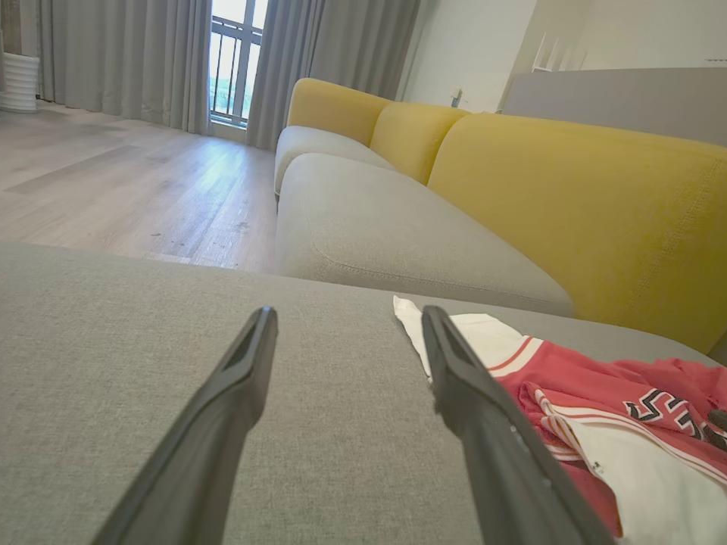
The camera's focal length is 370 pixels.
Depth to the spot at pixel (88, 275), please.
About 0.31 meters.
which of the wooden floor at (51, 174) and the spot at pixel (103, 115) does the camera see from farther away
The spot at pixel (103, 115).
Please verify whether the lens is less than 5.1 meters from the spot at pixel (116, 143).
Yep.
Compute the depth of the spot at pixel (455, 129) in camera coordinates.
About 1.52 meters.
